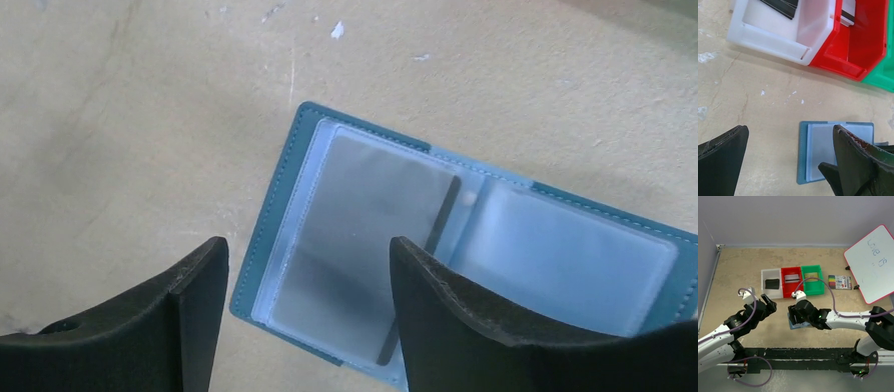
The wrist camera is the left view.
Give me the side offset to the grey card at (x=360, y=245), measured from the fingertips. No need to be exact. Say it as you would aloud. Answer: Two centimetres right.
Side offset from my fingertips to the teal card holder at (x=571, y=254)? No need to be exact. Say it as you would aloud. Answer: Ten centimetres right.
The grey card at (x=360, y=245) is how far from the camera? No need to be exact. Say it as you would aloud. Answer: Nineteen centimetres.
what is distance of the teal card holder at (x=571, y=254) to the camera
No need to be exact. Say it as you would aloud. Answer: Seventeen centimetres.
